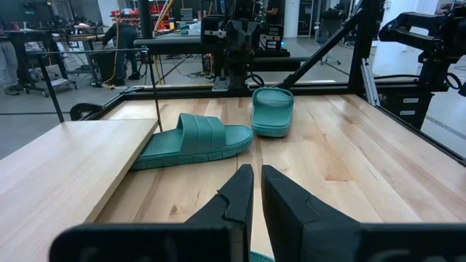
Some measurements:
Right now, the teal-green rubber slide at <272, 99> is 40.4cm from the gripper tips.
Right now, the teal strap at <199, 139> is 24.0cm from the gripper tips.
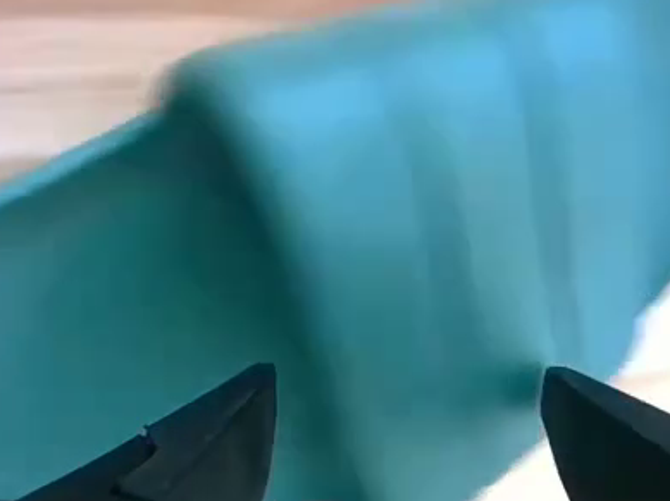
Right now, the teal-green rubber slide at <403, 202> is 3.8cm from the gripper tips.
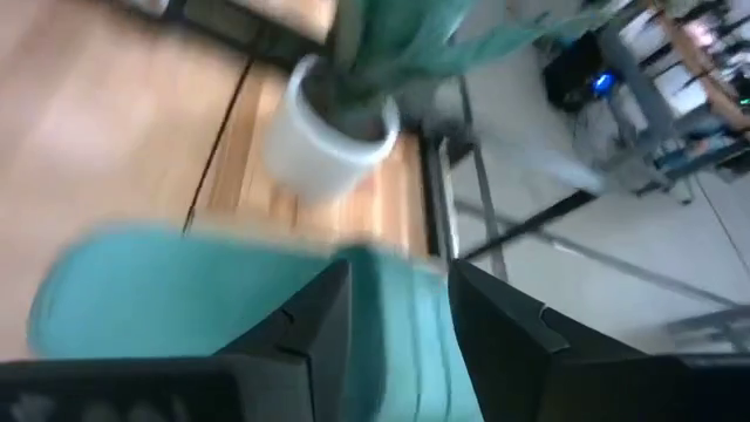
Right now, the plant at <391, 48> is 15.5cm from the gripper tips.
